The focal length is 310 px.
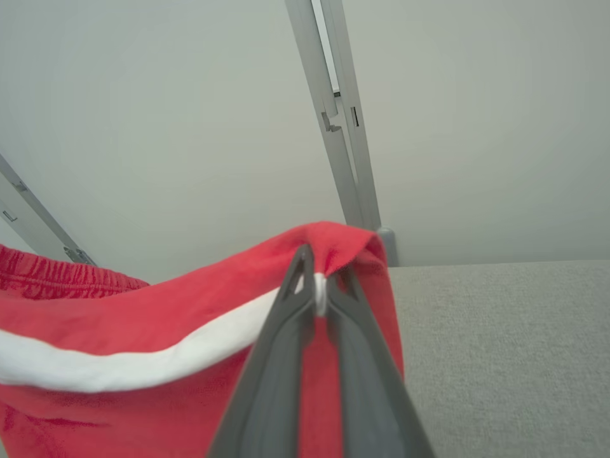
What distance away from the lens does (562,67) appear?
0.423 meters

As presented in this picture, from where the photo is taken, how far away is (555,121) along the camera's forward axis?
0.465 meters

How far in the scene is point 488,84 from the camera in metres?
0.465

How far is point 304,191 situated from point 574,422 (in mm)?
549

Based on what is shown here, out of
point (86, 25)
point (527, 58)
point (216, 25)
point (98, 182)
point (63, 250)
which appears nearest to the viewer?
point (527, 58)

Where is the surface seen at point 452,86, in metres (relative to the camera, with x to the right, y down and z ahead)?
(0.228, -0.221, 0.479)

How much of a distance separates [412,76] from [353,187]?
229 millimetres

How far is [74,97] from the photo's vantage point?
0.703m

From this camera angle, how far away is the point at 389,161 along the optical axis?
583mm

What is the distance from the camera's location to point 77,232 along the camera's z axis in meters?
1.044

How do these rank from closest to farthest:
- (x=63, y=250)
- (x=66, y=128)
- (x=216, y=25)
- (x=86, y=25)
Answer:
(x=216, y=25), (x=86, y=25), (x=66, y=128), (x=63, y=250)

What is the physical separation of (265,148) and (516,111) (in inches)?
17.33

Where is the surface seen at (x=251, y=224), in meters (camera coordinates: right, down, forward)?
(-0.134, -0.011, 0.786)

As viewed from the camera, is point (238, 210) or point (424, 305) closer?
point (424, 305)

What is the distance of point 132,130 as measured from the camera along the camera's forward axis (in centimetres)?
71.2

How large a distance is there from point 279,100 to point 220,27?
0.151 metres

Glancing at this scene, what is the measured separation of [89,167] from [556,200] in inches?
42.00

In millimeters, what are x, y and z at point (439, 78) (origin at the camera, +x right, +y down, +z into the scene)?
(207, -232, 478)

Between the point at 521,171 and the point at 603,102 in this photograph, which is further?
the point at 521,171

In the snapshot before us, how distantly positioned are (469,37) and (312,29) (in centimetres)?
23.3

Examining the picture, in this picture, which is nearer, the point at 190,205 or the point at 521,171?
the point at 521,171

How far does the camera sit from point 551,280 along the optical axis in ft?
1.065

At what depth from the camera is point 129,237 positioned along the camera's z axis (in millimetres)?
972
